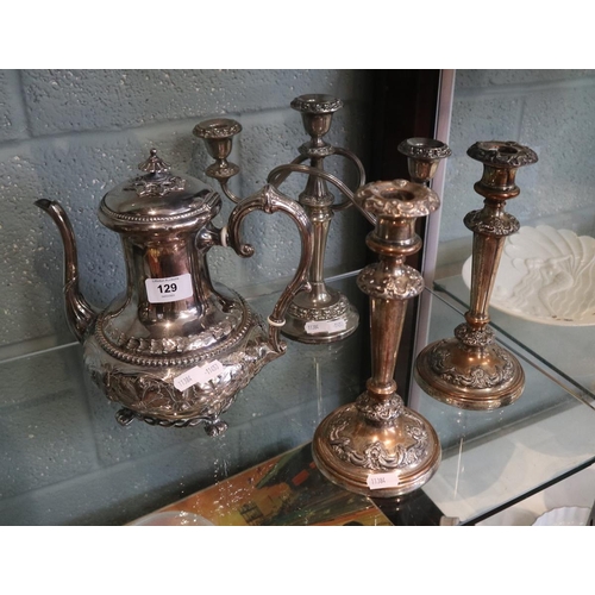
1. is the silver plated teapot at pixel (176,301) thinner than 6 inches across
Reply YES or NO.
NO.
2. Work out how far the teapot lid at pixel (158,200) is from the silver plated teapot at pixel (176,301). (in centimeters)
9.8 centimeters.
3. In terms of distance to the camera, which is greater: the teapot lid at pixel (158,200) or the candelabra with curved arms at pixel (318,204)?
The candelabra with curved arms.
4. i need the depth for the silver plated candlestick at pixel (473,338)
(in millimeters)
996 millimeters.
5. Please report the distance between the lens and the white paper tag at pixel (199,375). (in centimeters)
89.0 centimeters.
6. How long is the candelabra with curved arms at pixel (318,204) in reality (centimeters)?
25.3 centimeters.
